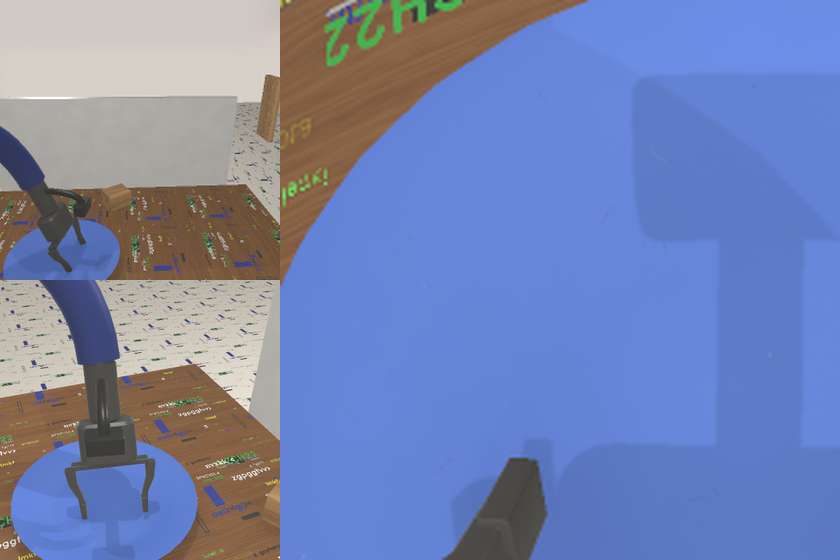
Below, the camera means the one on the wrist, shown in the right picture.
Prompt: I need to know: is the plate at pixel (780, 385) over 310 mm from the camera?
Response: Nope

Prompt: Which of pixel (325, 172) and pixel (587, 125) is the camera farther from?
Response: Pixel (325, 172)

Prompt: For this image, determine the depth of pixel (714, 86). (Unit: mm)
Response: 124 mm

Prompt: How far back from the lens is pixel (400, 249), in mm?
Response: 141 mm

Prompt: Along the viewing direction, how far away is pixel (573, 428), in mm?
Response: 139 mm

Prompt: distance from pixel (714, 86) to the plate at pixel (780, 385), in mm?
Response: 59 mm

Prompt: Quick one: depth of pixel (568, 385), in mm?
Response: 140 mm

